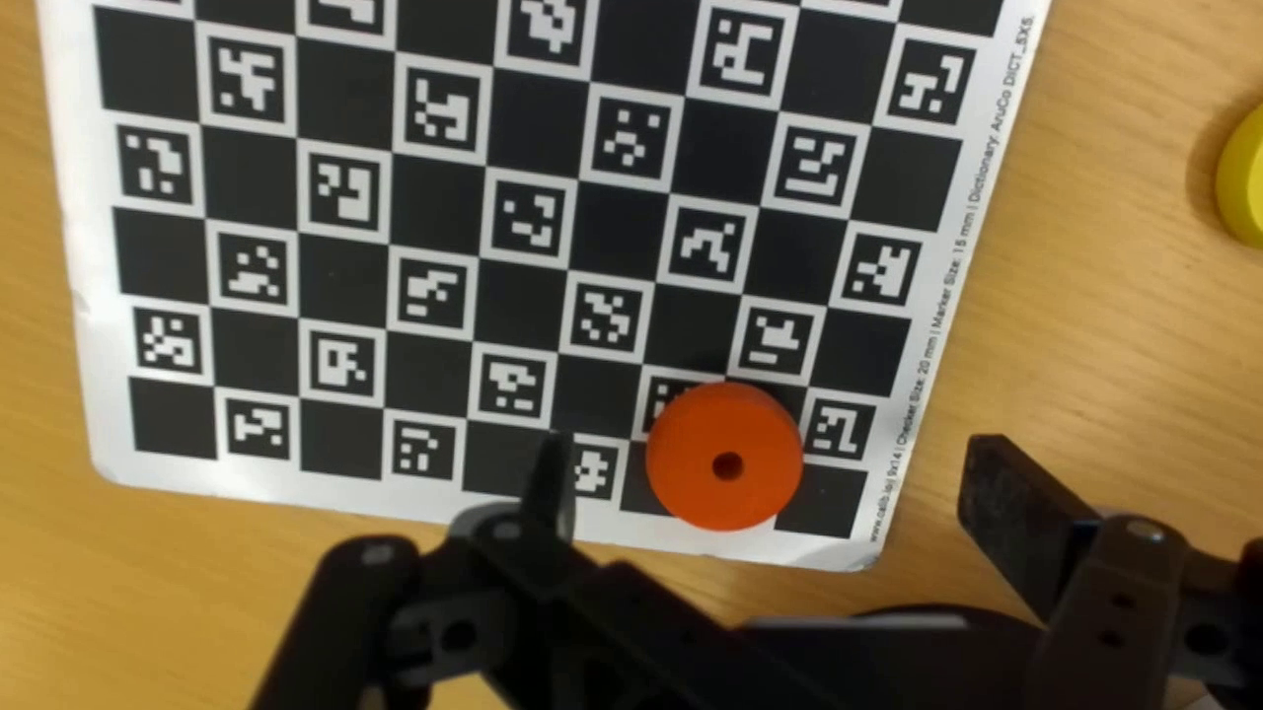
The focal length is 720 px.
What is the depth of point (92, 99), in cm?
15.0
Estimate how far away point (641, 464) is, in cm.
17.9
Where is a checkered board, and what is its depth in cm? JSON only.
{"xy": [514, 295], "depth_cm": 16.5}
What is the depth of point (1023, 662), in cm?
8.9
